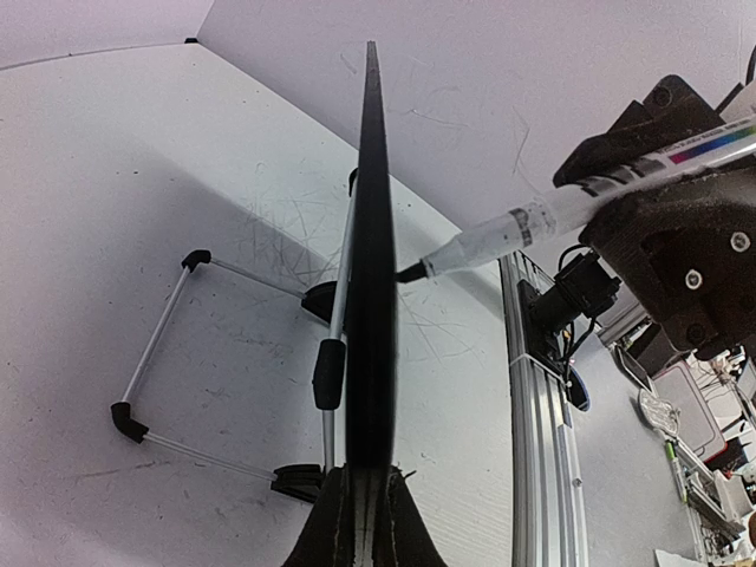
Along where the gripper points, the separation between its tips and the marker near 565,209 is 2 cm.
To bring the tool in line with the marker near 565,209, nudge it right.
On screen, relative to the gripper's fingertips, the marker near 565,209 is higher.
